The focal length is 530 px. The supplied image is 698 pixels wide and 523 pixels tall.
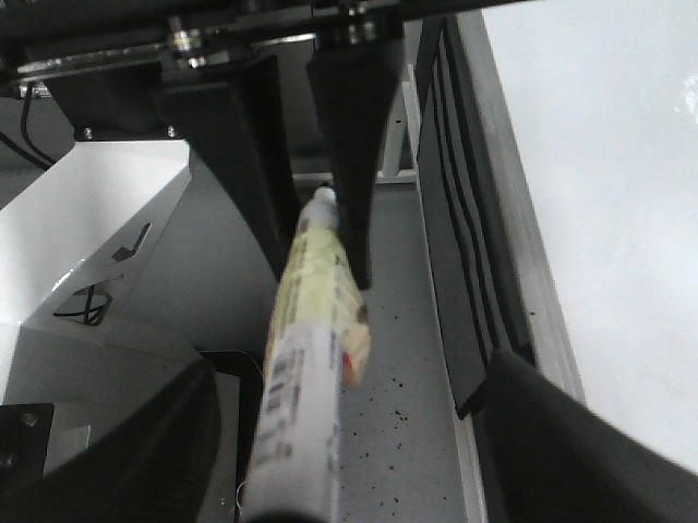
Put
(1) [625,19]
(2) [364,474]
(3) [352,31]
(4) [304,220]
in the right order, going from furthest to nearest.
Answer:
(2) [364,474] > (1) [625,19] > (4) [304,220] > (3) [352,31]

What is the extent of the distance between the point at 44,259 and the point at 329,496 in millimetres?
502

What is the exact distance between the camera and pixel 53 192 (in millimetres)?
505

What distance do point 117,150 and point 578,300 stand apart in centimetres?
41.8

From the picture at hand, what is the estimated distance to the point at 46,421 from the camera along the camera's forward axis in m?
0.399

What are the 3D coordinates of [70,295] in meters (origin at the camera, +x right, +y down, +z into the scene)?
(-0.273, 0.044, 0.519)

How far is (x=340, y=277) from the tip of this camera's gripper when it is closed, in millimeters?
28

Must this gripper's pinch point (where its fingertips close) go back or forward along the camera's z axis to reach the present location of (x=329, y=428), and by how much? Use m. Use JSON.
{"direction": "back", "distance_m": 0.026}

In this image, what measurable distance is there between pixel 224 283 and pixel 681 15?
3.491ft

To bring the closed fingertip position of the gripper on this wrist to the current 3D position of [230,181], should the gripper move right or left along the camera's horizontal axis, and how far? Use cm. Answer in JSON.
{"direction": "left", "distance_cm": 3.2}

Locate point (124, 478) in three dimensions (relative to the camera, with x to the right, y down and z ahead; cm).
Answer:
(-3.0, 3.0, 7.1)

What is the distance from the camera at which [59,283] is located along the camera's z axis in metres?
0.493

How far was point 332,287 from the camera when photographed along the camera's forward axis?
0.123 m

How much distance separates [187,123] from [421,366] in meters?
1.059

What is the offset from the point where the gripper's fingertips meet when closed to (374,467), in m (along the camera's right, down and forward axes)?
(0.040, 0.387, 0.913)

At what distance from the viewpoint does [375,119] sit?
12.7 centimetres

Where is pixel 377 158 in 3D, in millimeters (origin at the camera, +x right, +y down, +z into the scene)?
(6, -23, 133)

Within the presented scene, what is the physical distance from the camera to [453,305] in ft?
2.043

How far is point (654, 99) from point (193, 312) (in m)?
1.058

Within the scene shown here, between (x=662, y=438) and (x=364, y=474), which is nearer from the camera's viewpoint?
(x=662, y=438)

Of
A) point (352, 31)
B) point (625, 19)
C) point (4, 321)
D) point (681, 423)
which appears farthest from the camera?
point (4, 321)

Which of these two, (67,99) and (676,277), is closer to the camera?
(676,277)

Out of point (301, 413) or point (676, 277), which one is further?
point (676, 277)

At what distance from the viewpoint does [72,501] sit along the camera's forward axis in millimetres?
65

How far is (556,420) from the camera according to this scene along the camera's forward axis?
0.084m

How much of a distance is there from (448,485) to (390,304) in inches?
15.06

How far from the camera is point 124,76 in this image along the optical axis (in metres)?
0.418
